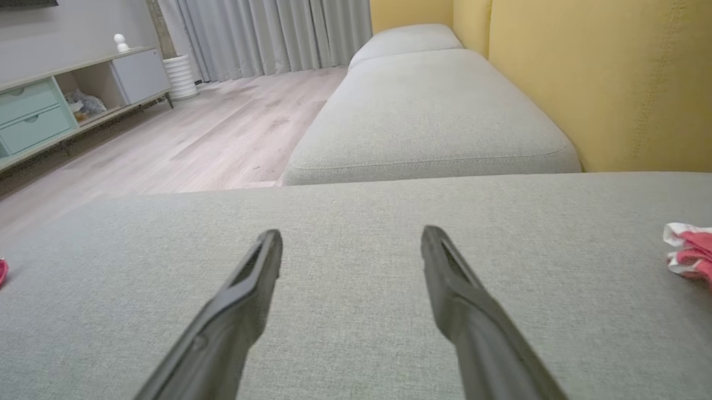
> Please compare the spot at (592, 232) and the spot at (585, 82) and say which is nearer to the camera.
the spot at (592, 232)
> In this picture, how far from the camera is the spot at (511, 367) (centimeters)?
6.4 cm
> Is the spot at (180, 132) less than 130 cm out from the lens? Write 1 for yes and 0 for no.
0
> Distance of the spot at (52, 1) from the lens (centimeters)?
217.5 cm
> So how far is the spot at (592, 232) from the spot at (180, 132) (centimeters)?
242.7 cm
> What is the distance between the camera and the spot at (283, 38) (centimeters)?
366.0 cm
